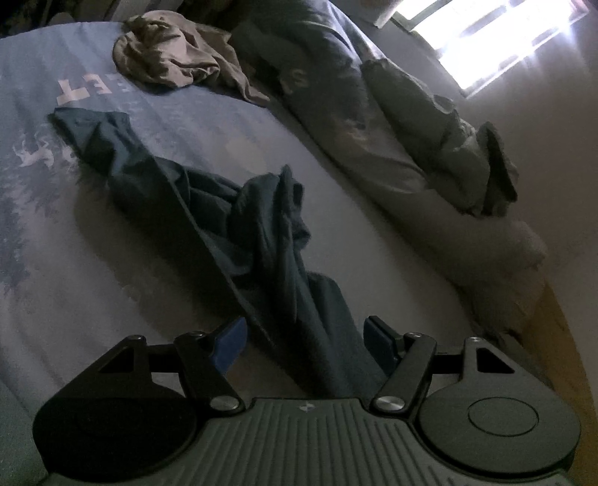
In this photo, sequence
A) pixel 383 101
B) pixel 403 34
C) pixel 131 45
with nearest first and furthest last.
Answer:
pixel 131 45 < pixel 383 101 < pixel 403 34

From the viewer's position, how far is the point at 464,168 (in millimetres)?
653

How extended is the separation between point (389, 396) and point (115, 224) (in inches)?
10.17

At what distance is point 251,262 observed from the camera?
0.249m

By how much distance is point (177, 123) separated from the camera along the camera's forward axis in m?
0.345

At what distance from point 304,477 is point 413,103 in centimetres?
79.9

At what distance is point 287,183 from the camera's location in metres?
0.298

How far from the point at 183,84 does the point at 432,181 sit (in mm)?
659

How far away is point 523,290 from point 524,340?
409mm

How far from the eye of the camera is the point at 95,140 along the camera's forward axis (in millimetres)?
221

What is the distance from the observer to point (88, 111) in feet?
0.755

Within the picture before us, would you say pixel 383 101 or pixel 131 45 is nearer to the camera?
pixel 131 45

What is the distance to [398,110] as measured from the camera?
25.52 inches

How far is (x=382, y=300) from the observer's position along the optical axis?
0.496 metres

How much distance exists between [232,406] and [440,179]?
80.2 centimetres

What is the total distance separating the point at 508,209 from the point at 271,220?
0.917 m

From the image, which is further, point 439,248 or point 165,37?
point 439,248

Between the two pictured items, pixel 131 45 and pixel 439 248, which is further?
pixel 439 248

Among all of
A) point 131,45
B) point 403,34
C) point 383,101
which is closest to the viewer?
point 131,45

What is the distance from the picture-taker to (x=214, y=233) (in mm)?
243

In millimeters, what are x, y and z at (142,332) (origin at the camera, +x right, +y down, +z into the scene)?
(-132, 60, 193)

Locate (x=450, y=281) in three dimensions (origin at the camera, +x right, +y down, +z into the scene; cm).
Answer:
(48.7, 8.2, 86.6)

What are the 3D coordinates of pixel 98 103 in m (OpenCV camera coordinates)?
(-0.272, -0.200, 0.248)
